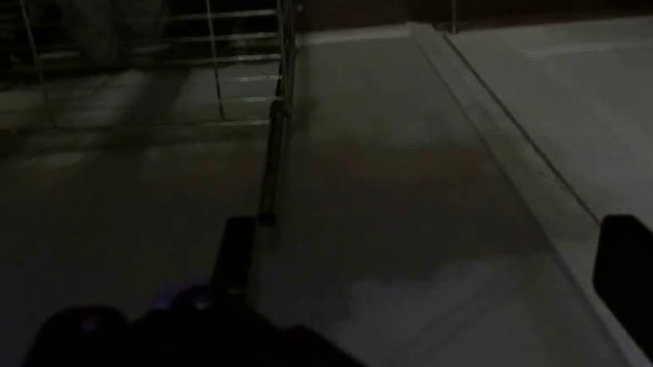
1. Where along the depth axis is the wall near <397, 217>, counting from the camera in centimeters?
67.1 centimeters
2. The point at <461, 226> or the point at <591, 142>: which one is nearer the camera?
The point at <461, 226>
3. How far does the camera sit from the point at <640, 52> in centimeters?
114.2 centimeters
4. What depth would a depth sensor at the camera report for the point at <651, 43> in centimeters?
119.0 centimeters
